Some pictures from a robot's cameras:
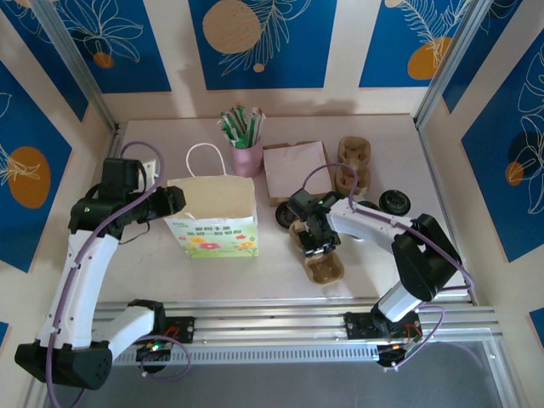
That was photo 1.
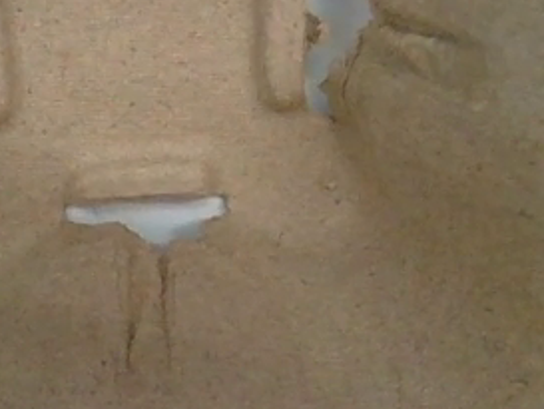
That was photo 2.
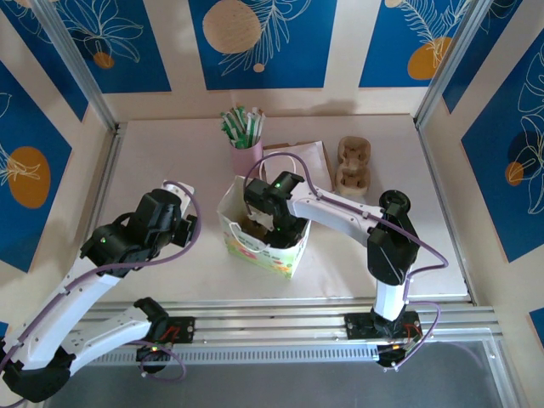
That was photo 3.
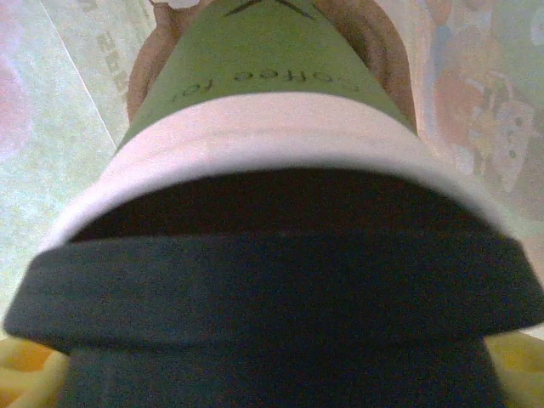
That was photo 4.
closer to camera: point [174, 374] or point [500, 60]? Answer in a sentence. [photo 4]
For point [174, 374] versus point [500, 60], closer to the camera is point [174, 374].
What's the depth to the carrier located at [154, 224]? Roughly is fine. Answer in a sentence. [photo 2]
The range from the camera to the carrier located at [154, 224] is 101 mm.
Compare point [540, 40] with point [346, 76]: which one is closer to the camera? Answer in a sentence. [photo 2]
Looking at point [540, 40] and point [346, 76], what sits nearer the lens is point [540, 40].
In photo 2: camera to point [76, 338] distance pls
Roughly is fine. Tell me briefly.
From the lens, point [76, 338] is about 86 mm away.
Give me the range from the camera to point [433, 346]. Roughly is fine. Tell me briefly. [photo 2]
The scene depth at point [433, 346] is 85 mm.
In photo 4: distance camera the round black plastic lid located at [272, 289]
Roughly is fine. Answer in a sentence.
Measured from the camera, the round black plastic lid located at [272, 289] is 40 mm away.
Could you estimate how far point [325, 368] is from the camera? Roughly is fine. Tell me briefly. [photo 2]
The camera sees point [325, 368] at a depth of 86 mm.
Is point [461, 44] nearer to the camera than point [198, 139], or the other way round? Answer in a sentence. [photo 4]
Of point [198, 139] and point [461, 44], the lower depth value goes to point [198, 139].
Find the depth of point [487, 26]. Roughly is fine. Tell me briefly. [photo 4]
The scene depth at point [487, 26] is 140 mm.
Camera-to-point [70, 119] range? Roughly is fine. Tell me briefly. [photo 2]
Along the camera's viewing axis, point [70, 119] is 96 mm out.
